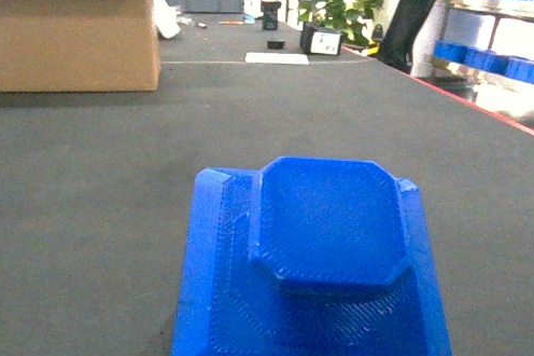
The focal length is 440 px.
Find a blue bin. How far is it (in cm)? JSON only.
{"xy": [312, 343], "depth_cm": 6.5}
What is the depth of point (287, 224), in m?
0.064
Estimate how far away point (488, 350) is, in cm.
37.9
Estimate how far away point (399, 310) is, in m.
0.069
